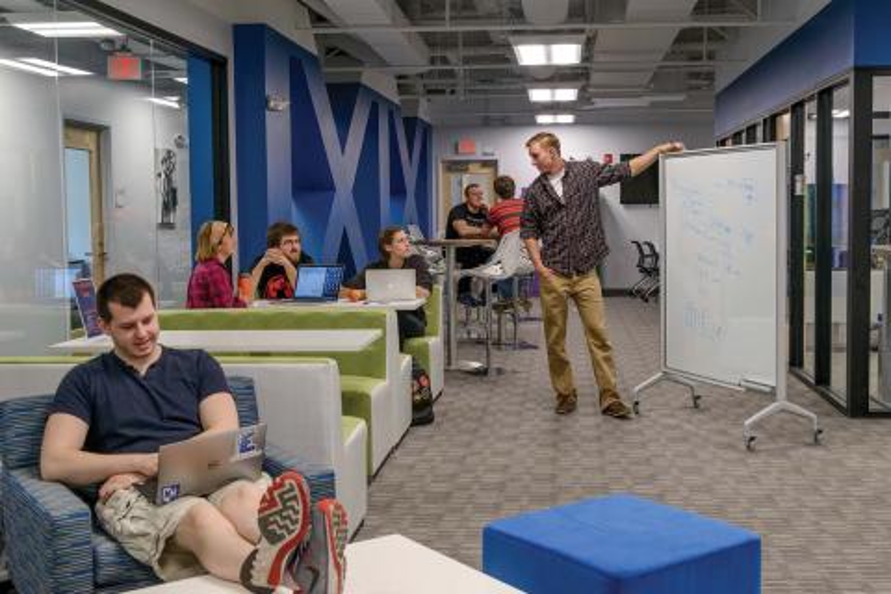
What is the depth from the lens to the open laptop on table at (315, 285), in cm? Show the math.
Opposite edges: (296, 282), (342, 282)
Actual span across the view ≈ 27.8 cm
Span in the image = 342 − 296 = 46 px
Focal length ≈ 1080 px
Distance from the camera = focal length × actual span / span in the image = 1080 × 27.8 / 46 = 652.7 cm
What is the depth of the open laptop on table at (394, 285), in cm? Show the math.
Opposite edges: (365, 287), (416, 285)
Actual span across the view ≈ 30.1 cm
Span in the image = √((416 − 365)² + (287 − 285)²) = 51 px
Distance from the camera = focal length × actual span / span in the image = 1080 × 30.1 / 51 = 637.4 cm
